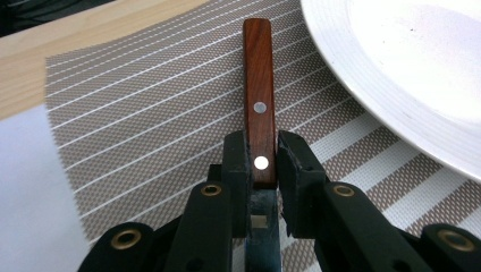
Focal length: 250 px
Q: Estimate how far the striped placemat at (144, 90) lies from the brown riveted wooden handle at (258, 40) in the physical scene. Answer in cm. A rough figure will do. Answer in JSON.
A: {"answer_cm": 7}
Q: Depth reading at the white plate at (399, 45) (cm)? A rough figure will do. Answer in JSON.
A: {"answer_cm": 15}
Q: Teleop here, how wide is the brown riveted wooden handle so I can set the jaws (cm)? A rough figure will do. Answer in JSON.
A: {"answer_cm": 1}
